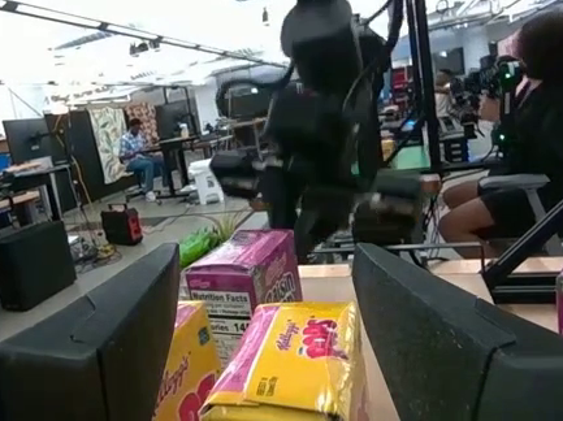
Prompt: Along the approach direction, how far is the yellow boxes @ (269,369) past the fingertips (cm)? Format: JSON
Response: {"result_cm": 0.8}

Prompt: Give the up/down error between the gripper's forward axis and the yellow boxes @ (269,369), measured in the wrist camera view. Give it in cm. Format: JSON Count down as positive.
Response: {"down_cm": 4.2}

